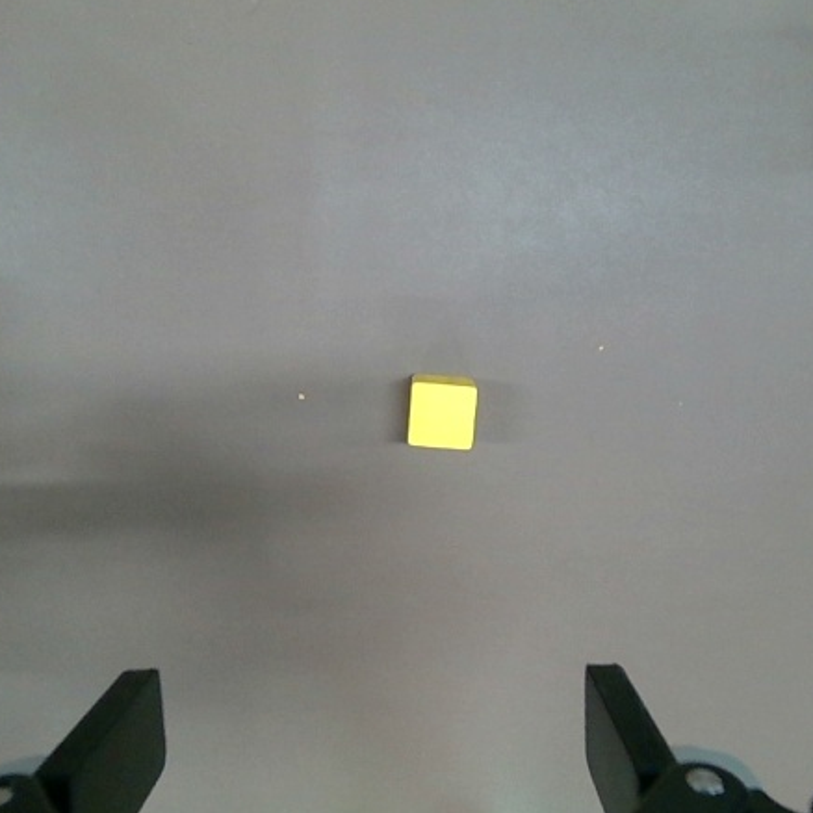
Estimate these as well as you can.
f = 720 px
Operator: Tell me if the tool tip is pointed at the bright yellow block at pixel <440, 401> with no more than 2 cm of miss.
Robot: No
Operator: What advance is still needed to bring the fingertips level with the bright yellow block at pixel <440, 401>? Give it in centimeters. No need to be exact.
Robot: 38
